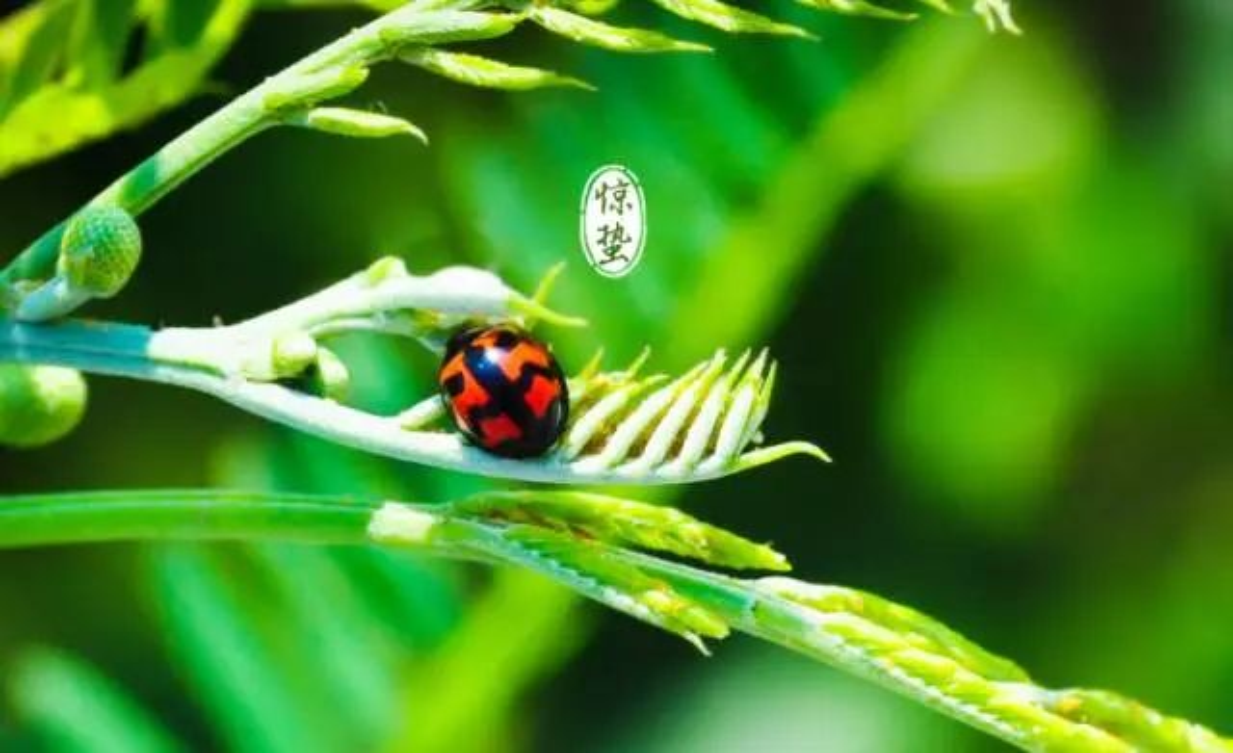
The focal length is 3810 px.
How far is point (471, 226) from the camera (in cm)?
22.5
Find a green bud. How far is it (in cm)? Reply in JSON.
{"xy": [486, 70], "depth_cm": 14.2}
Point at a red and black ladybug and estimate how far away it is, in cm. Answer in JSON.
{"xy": [503, 389], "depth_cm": 15.8}
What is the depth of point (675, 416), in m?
0.149
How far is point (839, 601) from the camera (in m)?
0.146
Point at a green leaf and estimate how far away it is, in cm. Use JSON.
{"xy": [625, 526], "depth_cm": 14.6}
